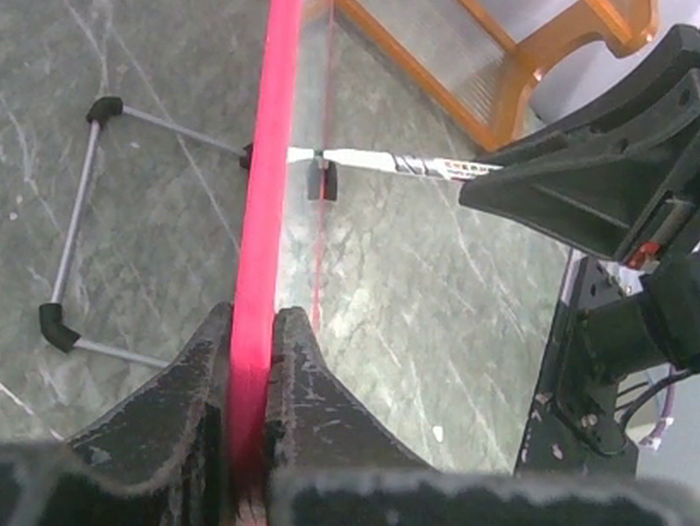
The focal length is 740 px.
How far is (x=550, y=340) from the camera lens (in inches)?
25.44

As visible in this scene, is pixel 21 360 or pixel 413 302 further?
pixel 413 302

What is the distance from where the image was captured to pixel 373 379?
48.9cm

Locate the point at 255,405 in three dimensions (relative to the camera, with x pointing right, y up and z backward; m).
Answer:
(-0.013, -0.020, -0.103)

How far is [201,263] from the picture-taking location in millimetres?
428

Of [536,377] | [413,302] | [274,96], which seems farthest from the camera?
[536,377]

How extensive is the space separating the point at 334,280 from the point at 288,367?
390 millimetres

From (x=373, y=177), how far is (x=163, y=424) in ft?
1.610

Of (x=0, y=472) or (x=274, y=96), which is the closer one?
(x=0, y=472)

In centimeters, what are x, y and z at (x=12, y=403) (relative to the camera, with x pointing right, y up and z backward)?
(-15.4, -6.4, -32.7)

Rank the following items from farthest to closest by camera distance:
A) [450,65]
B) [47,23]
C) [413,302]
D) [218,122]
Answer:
[450,65], [413,302], [218,122], [47,23]

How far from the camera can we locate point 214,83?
0.489m

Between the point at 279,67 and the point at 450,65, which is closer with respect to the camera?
the point at 279,67

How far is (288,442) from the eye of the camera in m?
0.082

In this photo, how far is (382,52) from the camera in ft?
2.100

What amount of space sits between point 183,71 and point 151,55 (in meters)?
0.024

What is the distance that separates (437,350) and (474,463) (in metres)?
0.081

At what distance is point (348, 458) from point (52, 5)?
0.422 meters

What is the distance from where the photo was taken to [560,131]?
1.179 ft

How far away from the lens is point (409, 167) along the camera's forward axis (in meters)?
0.375

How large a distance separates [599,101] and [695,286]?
0.906ft

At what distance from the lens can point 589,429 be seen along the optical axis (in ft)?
2.026

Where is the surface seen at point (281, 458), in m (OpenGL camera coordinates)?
(-0.007, -0.020, -0.078)
